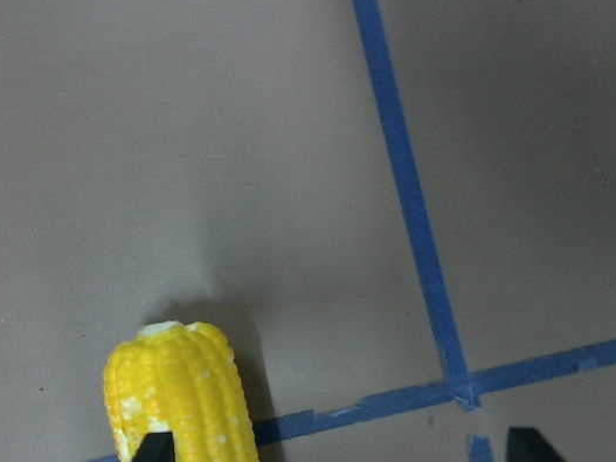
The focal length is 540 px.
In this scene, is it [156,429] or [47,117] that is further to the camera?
[47,117]

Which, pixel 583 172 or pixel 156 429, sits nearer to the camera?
pixel 156 429

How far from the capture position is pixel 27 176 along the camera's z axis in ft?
0.738

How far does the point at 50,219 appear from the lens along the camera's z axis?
0.737 ft

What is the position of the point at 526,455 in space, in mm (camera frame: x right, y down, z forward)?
(54, 55, 132)

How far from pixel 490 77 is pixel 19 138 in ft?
0.645

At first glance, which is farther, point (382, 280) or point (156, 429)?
point (382, 280)

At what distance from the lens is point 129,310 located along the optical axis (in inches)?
8.82

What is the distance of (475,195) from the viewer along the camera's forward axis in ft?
0.733

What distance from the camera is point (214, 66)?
0.737 feet

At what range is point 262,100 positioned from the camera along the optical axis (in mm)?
224

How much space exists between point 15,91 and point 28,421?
0.139 m

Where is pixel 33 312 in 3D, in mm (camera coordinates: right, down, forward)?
(-116, 34, 224)

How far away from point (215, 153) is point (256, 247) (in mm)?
42

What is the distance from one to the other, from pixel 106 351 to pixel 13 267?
0.053m

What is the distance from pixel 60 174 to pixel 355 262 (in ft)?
0.423

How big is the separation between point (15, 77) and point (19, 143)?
2.7 cm

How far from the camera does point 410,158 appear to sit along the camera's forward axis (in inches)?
8.80

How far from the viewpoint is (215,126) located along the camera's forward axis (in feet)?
0.736

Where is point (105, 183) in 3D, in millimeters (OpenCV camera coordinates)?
(-84, -20, 225)

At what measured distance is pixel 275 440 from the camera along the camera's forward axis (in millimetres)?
223
